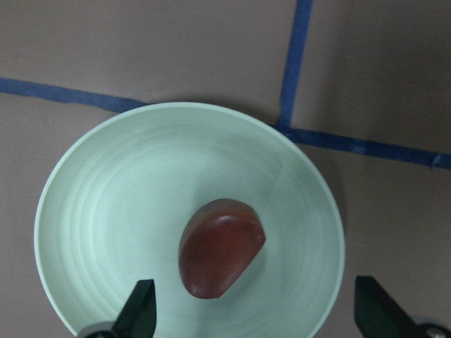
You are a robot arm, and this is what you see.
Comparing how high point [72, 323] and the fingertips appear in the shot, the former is lower.
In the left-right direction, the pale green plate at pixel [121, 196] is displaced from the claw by 83 millimeters left.
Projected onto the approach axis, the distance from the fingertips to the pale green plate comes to 61 millimeters.
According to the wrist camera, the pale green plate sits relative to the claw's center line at 33 millimeters up.
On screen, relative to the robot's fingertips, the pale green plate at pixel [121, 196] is higher.
